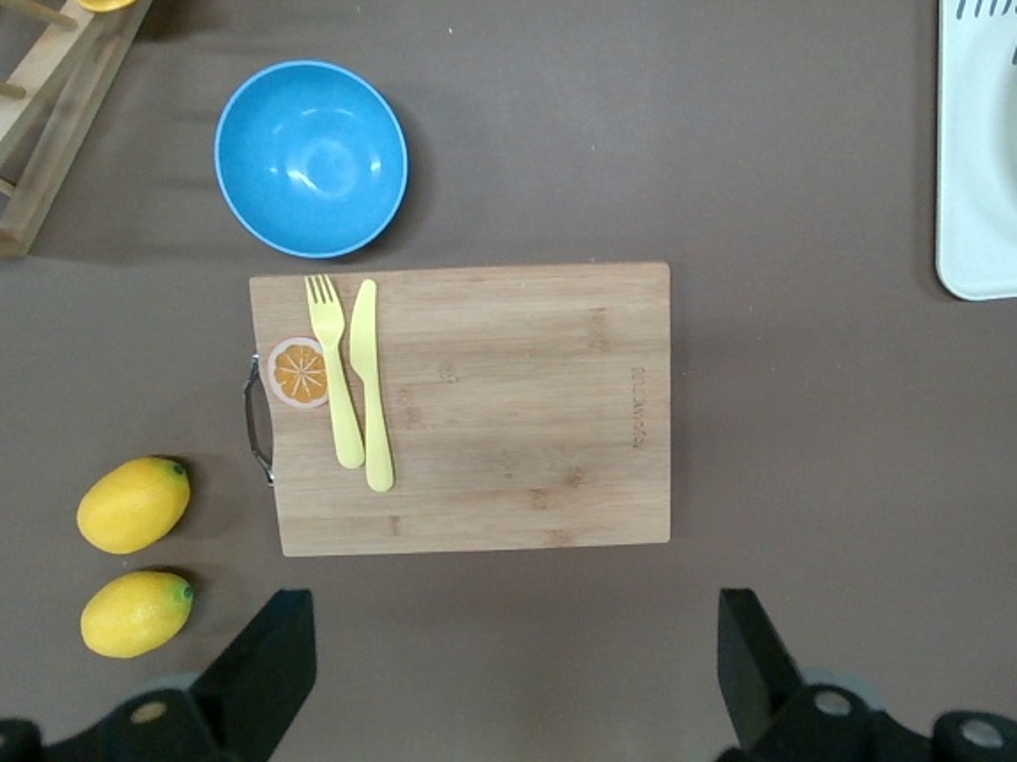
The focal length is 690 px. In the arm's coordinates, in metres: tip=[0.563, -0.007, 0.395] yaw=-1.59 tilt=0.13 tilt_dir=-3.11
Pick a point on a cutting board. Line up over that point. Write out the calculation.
Cutting board: pixel (526, 373)
Spot straight below the gripper: (543, 316)
Error right in the picture ≈ -0.015 m
Error up in the picture ≈ -0.046 m
Picture right, in the arm's axes = (cos(yaw), sin(yaw)) = (cos(-1.59), sin(-1.59)) = (-0.019, -1.000)
Picture up, in the arm's axes = (-sin(yaw), cos(yaw)) = (1.000, -0.019)
Move = error right × picture right + error up × picture up = -0.015 × (-0.019, -1.000) + (-0.046) × (1.000, -0.019) = (-0.046, 0.016) m
New position = tip + move = (0.563, -0.007) + (-0.046, 0.016) = (0.517, 0.009) m
Distance to move = √((-0.046)² + 0.016²) = 0.049 m
Lined up before the move (within 0.02 m)? 0.049 ≥ 0.02, so no
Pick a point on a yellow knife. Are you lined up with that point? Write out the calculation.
Yellow knife: pixel (365, 336)
Spot straight below the gripper: (543, 316)
Error right in the picture ≈ -0.141 m
Error up in the picture ≈ -0.013 m
Picture right, in the arm's axes = (cos(yaw), sin(yaw)) = (cos(-1.59), sin(-1.59)) = (-0.019, -1.000)
Picture up, in the arm's axes = (-sin(yaw), cos(yaw)) = (1.000, -0.019)
Move = error right × picture right + error up × picture up = -0.141 × (-0.019, -1.000) + (-0.013) × (1.000, -0.019) = (-0.010, 0.141) m
New position = tip + move = (0.563, -0.007) + (-0.010, 0.141) = (0.553, 0.134) m
Distance to move = √((-0.010)² + 0.141²) = 0.141 m
Lined up (within 0.02 m)? 0.141 ≥ 0.02, so no
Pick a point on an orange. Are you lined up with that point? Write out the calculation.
Orange: pixel (298, 373)
Spot straight below the gripper: (543, 316)
Error right in the picture ≈ -0.197 m
Error up in the picture ≈ -0.041 m
Picture right, in the arm's axes = (cos(yaw), sin(yaw)) = (cos(-1.59), sin(-1.59)) = (-0.019, -1.000)
Picture up, in the arm's axes = (-sin(yaw), cos(yaw)) = (1.000, -0.019)
Move = error right × picture right + error up × picture up = -0.197 × (-0.019, -1.000) + (-0.041) × (1.000, -0.019) = (-0.037, 0.198) m
New position = tip + move = (0.563, -0.007) + (-0.037, 0.198) = (0.526, 0.191) m
Distance to move = √((-0.037)² + 0.198²) = 0.201 m
Lined up (within 0.02 m)? 0.201 ≥ 0.02, so no
